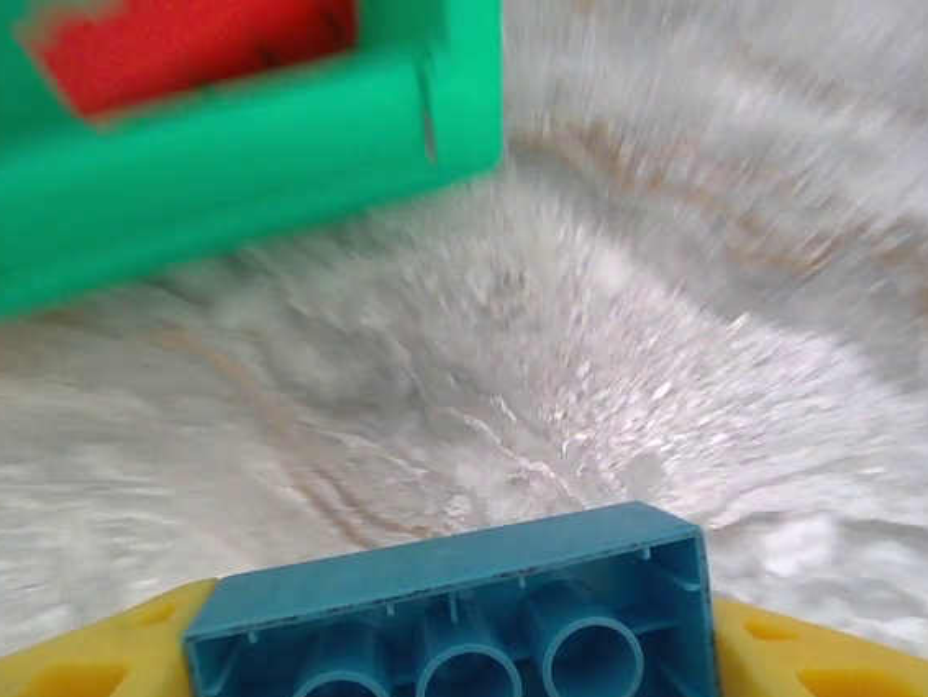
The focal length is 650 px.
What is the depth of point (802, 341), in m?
0.178
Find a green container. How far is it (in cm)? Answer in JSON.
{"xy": [51, 209], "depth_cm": 11.3}
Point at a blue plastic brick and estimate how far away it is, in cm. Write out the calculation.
Location: (536, 651)
Endpoints: (197, 693), (712, 636)
Span in pixels = sqrt((712 - 197)**2 + (693 - 636)**2) = 518 px
Actual span ~ 6.3 cm
Distance from the camera = focal length * actual span / span in pixels = 650 * 6.3 / 518 = 7.9 cm
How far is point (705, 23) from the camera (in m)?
0.176
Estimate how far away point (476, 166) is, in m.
0.136
